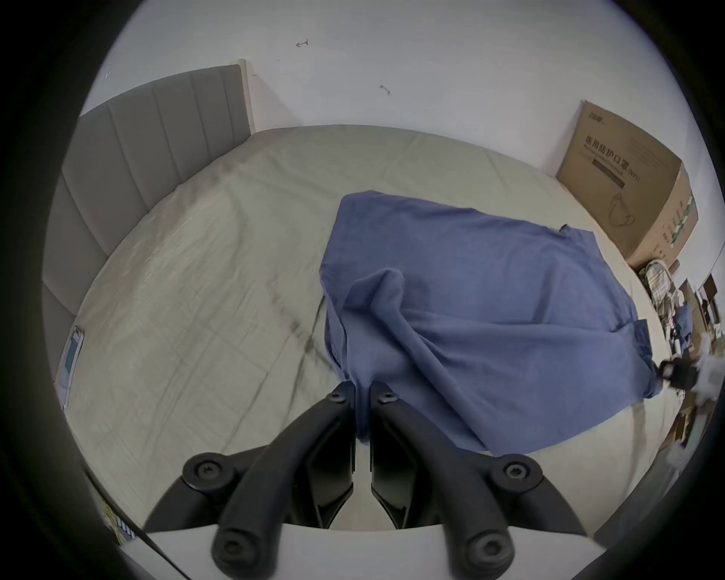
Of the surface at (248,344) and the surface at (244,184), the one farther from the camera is the surface at (244,184).
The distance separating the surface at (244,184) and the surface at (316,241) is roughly 26.6 cm.
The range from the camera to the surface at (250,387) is 15.3 cm.
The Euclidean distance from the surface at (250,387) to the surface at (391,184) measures 37.0 cm.
